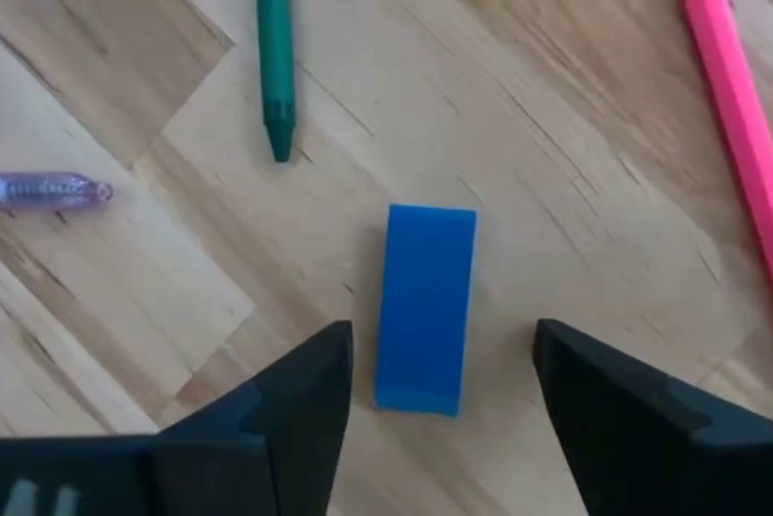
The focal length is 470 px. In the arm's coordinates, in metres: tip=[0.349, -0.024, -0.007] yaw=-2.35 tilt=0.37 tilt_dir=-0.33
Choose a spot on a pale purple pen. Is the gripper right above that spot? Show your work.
Pale purple pen: at (36, 191)
Going straight down, the gripper lands at: (452, 337)
Gap right in the image ≈ -0.108 m
Gap up in the image ≈ 0.035 m
Image right, in the arm's axes = (cos(yaw), sin(yaw)) = (cos(-2.35), sin(-2.35)) = (-0.703, -0.711)
Image up, in the arm's axes = (-sin(yaw), cos(yaw)) = (0.711, -0.703)
Move = gap right × image right + gap up × image up = -0.108 × (-0.703, -0.711) + 0.035 × (0.711, -0.703) = (0.101, 0.052) m
Target = tip + move = (0.349, -0.024) + (0.101, 0.052) = (0.450, 0.028) m
Length of the move = √(0.101² + 0.052²) = 0.114 m
Lined up (within 0.02 m)? 0.114 ≥ 0.02, so no
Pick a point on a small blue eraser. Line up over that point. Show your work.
Small blue eraser: at (431, 231)
Going straight down, the gripper lands at: (452, 337)
Gap right in the image ≈ -0.004 m
Gap up in the image ≈ 0.024 m
Image right, in the arm's axes = (cos(yaw), sin(yaw)) = (cos(-2.35), sin(-2.35)) = (-0.703, -0.711)
Image up, in the arm's axes = (-sin(yaw), cos(yaw)) = (0.711, -0.703)
Move = gap right × image right + gap up × image up = -0.004 × (-0.703, -0.711) + 0.024 × (0.711, -0.703) = (0.020, -0.014) m
Target = tip + move = (0.349, -0.024) + (0.020, -0.014) = (0.369, -0.038) m
Length of the move = √(0.020² + (-0.014)²) = 0.024 m
Lined up to begin with (within 0.02 m)? 0.024 ≥ 0.02, so no
